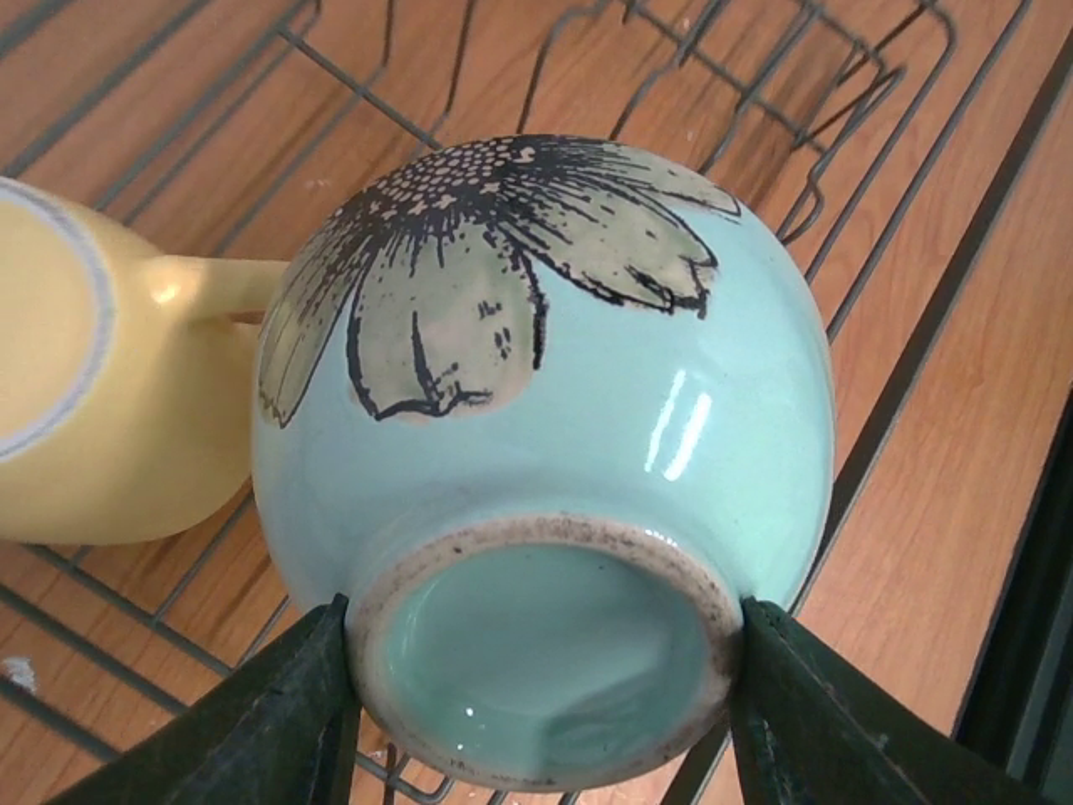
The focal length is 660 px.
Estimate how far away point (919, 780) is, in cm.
5.3
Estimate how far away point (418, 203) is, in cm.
10.1
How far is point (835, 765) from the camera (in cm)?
6.2
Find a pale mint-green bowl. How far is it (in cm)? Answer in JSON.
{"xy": [545, 426], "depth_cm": 8.1}
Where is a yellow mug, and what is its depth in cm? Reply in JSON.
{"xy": [128, 347], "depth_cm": 12.4}
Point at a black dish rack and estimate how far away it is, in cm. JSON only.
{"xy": [865, 79], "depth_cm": 33.1}
